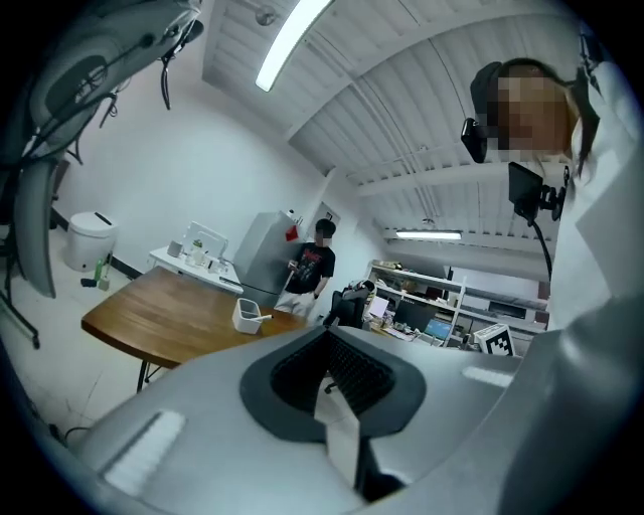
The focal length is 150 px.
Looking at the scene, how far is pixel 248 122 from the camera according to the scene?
1642mm

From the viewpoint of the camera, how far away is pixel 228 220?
68.32 inches

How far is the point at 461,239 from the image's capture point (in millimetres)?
2582

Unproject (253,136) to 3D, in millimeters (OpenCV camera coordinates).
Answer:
(-1003, -1687, 1729)

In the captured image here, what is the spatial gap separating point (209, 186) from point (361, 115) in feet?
6.763

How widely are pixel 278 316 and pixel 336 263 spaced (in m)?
1.925

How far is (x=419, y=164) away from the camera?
1691 millimetres

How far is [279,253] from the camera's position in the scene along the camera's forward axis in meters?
1.622

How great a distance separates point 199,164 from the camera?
1.412 metres

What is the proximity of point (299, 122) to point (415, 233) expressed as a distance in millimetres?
2625

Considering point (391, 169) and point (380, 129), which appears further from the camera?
point (391, 169)

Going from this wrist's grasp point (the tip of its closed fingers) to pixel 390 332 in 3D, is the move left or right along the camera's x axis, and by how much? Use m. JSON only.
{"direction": "right", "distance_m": 0.952}

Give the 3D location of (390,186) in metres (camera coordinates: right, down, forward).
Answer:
(1.081, -1.087, 2.200)

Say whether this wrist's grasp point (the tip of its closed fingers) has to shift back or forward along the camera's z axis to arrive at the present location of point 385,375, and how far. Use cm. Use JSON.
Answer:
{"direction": "back", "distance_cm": 5.8}

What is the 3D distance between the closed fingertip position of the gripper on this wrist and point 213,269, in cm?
112.2

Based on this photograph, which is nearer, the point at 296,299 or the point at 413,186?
the point at 296,299

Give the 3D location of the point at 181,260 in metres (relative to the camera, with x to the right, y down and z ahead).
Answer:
(-0.929, 0.038, 0.782)

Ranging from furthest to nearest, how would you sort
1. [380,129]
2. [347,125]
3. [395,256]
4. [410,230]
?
1. [395,256]
2. [410,230]
3. [347,125]
4. [380,129]

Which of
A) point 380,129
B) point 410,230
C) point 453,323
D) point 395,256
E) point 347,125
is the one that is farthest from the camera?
point 395,256

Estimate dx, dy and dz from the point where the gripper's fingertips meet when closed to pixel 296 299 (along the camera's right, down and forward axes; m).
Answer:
(-0.283, 0.406, 1.384)

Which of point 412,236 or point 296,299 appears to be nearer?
point 296,299

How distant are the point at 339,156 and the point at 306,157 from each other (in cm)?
55.8

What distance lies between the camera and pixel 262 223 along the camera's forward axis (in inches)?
64.55

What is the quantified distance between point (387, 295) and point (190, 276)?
12.138 feet

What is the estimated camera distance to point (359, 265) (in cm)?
343.1

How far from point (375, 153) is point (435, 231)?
1609mm

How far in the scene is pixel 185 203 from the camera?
139.6 centimetres
